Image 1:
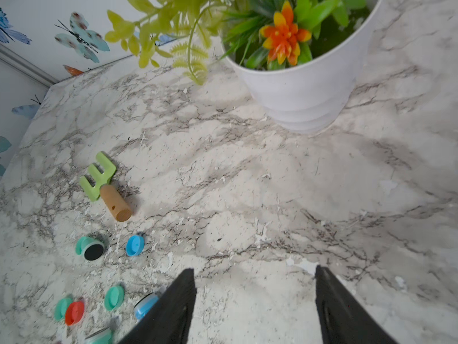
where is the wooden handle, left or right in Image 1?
left

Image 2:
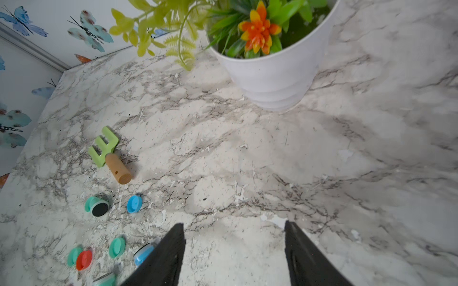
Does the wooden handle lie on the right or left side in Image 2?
left

